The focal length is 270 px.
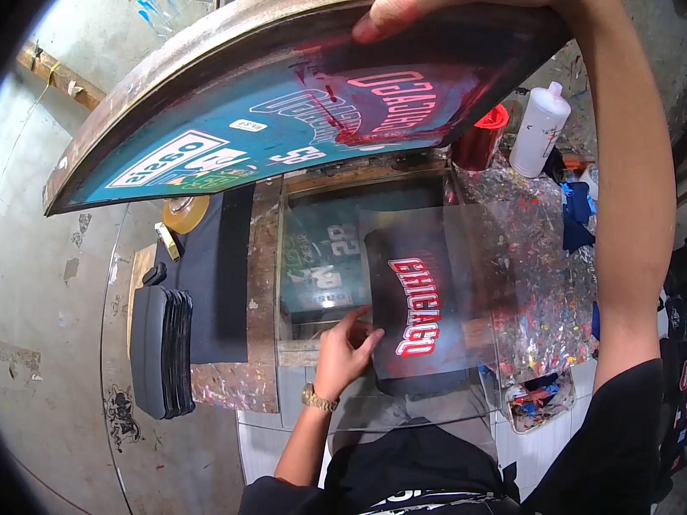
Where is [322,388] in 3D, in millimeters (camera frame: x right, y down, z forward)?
(-34, 190, 354)

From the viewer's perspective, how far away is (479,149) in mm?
456

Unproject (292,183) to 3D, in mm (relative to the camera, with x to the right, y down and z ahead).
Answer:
(-127, -181, 624)

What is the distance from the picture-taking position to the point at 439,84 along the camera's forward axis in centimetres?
17.9

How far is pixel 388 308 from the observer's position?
43.6 cm

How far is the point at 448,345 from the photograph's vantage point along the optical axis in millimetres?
400

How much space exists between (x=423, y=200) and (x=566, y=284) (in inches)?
14.99

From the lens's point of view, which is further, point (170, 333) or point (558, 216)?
point (170, 333)

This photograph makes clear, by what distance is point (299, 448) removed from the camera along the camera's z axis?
32.1 cm

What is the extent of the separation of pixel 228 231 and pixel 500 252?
1.953ft

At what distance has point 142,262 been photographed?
2.179 feet

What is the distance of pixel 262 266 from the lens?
53.8cm

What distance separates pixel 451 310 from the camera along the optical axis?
423 millimetres

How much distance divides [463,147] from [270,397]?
629 millimetres

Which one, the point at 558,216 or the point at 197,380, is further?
the point at 197,380

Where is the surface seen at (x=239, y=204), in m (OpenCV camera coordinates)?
(-0.262, -0.131, 0.618)

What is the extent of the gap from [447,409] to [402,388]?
110 mm

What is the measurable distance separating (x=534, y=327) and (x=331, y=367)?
357 mm

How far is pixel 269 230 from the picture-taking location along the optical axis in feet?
1.855

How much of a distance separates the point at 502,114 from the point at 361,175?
34.7 cm
